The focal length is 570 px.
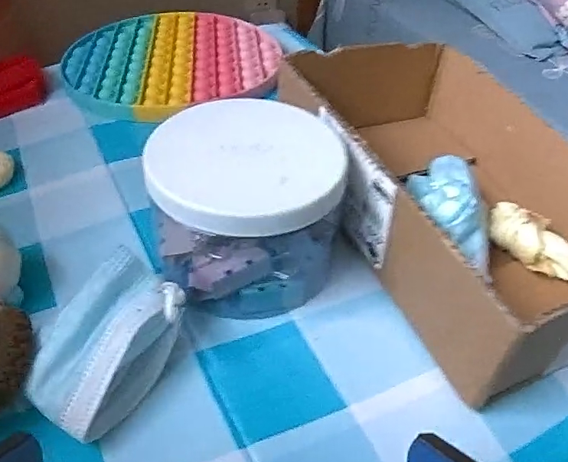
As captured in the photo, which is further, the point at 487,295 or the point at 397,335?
the point at 397,335

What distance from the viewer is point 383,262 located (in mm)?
294

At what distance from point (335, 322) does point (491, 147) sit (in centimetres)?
18.2

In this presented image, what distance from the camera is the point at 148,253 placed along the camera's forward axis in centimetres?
31.8

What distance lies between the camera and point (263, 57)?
19.60 inches

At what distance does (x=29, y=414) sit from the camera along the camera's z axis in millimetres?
236

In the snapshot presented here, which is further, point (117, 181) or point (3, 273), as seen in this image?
point (117, 181)

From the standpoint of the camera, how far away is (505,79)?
0.803m

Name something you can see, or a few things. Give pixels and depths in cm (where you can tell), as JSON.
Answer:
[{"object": "blue face mask", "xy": [109, 352], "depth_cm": 23.1}, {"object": "checked bench", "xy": [293, 440], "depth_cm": 23.9}, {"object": "white-lidded jar", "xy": [245, 206], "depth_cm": 24.6}, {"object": "cardboard box", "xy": [529, 316]}, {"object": "cream knotted cloth", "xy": [537, 247], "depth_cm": 30.3}]

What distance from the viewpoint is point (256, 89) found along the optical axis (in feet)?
1.468

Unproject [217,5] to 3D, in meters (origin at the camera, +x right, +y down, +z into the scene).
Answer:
(-0.144, -0.525, 1.246)

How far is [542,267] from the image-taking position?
12.07 inches

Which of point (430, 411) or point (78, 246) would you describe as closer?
point (430, 411)

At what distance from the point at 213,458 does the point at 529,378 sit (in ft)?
0.520

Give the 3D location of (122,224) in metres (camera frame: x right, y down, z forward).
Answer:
(-0.097, -0.005, 0.335)

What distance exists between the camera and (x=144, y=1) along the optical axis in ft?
3.797

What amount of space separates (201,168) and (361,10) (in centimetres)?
87.5

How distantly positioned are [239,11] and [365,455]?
122.3cm
